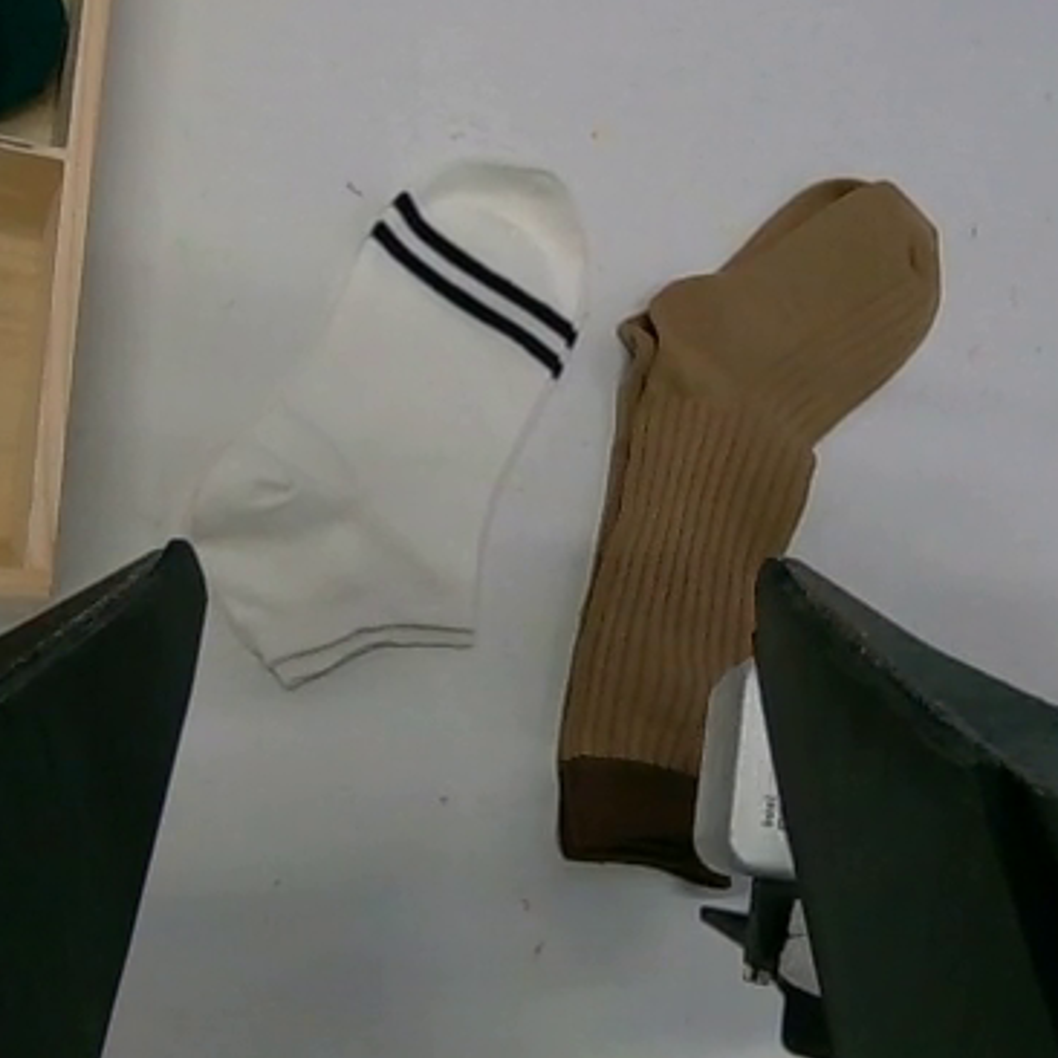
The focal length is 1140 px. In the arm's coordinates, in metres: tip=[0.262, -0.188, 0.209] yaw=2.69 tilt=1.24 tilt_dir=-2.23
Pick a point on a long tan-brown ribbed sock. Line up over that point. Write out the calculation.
Long tan-brown ribbed sock: at (750, 357)
Going straight down, the gripper lands at: (134, 689)
Gap right in the picture ≈ 0.219 m
Gap up in the picture ≈ 0.140 m
Picture right, in the arm's axes = (cos(yaw), sin(yaw)) = (cos(2.69), sin(2.69)) = (-0.900, 0.436)
Picture up, in the arm's axes = (-sin(yaw), cos(yaw)) = (-0.436, -0.900)
Move = gap right · picture right + gap up · picture up = 0.219 · (-0.900, 0.436) + 0.140 · (-0.436, -0.900) = (-0.258, -0.031) m
Goal = tip + move = (0.262, -0.188) + (-0.258, -0.031) = (0.004, -0.219) m
Length of the move = √((-0.258)² + (-0.031)²) = 0.260 m
Lined up before moving (within 0.02 m)? 0.260 ≥ 0.02, so no
